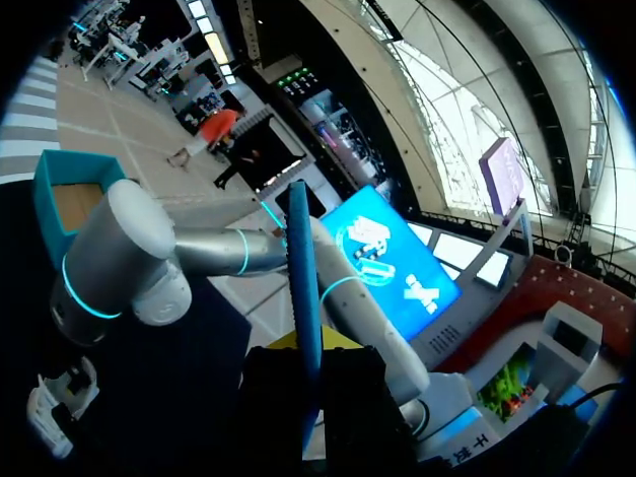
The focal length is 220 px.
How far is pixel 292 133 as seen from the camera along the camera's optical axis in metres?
7.006

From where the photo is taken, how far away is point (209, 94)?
5013 millimetres

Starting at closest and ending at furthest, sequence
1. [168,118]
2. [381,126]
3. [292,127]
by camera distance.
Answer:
[168,118], [381,126], [292,127]

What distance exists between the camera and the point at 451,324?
2184mm

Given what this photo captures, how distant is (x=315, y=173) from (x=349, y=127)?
2042 millimetres

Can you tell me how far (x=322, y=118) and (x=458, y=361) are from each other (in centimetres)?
742.3

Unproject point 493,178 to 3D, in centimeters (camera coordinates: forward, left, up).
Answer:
(137.6, -155.4, 54.7)

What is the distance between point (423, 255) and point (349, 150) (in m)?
6.292

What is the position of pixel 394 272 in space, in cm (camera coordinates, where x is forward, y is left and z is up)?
(135.6, -50.6, -22.4)

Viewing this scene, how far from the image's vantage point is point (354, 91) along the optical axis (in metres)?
5.747

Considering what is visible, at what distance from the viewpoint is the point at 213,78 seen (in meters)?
4.944

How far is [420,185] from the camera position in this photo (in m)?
5.982

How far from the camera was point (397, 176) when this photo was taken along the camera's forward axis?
22.134 feet

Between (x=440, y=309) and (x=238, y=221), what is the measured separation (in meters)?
4.654

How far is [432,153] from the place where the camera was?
5196 mm

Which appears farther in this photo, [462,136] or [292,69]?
[292,69]

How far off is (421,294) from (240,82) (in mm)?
8167

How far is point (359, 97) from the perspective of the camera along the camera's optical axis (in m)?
5.831

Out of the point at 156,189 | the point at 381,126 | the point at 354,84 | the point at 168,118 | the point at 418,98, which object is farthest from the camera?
the point at 381,126

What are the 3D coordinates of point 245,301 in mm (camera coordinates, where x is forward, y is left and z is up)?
(2711, 977, -857)

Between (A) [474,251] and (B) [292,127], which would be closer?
(A) [474,251]

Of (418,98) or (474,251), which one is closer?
(474,251)

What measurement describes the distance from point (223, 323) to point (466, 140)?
6412 mm
